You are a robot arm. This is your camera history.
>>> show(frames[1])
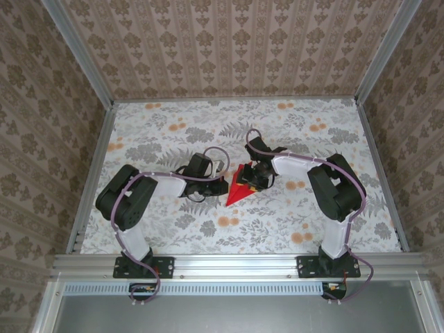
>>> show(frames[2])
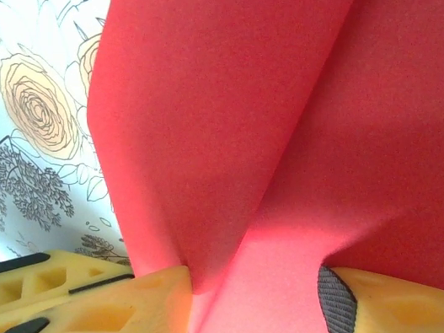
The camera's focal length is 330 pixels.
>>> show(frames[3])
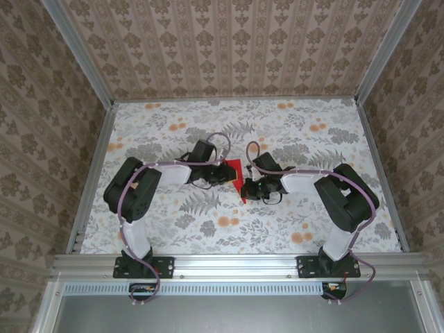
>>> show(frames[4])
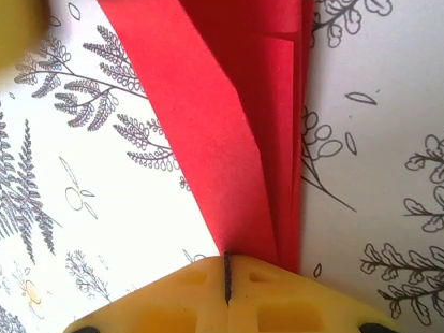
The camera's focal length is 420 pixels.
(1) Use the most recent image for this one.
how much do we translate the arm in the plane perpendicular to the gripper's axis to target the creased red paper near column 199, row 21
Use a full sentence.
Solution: The sideways and vertical offset from the gripper's axis to the creased red paper near column 199, row 21 is 0.2 in to the left and 2.2 in up.
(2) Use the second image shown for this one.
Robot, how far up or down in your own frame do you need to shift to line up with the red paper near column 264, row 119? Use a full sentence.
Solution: From the hand camera's perspective, the red paper near column 264, row 119 is offset from the gripper centerline by 1.9 in up.
